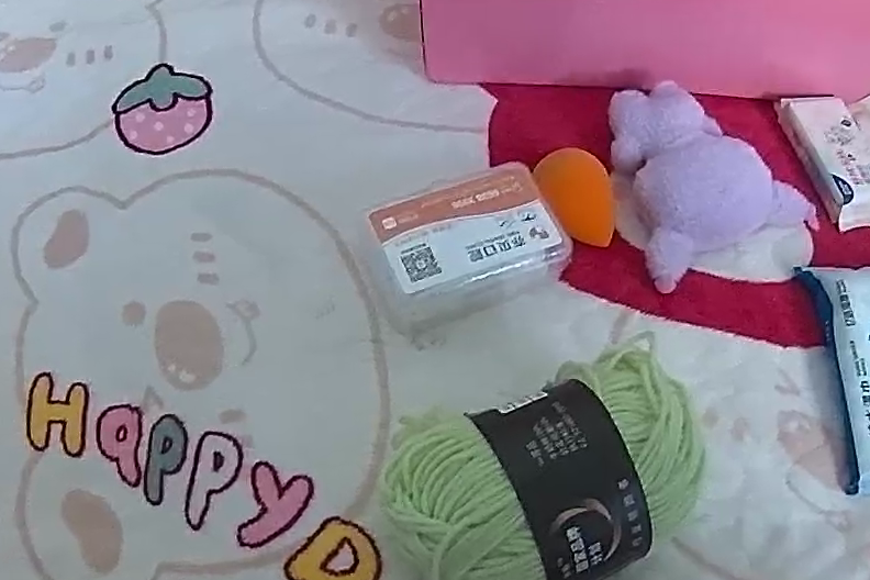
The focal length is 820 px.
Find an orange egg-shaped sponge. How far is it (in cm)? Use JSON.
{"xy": [573, 202], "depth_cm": 39.3}
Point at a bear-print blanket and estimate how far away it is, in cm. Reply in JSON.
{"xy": [63, 257], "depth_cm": 39.8}
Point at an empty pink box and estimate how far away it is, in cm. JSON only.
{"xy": [656, 26], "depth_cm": 40.6}
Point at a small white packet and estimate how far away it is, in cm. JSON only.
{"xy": [843, 164], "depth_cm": 41.4}
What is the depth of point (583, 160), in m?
0.392
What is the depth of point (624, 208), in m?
0.419
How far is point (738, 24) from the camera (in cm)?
40.0
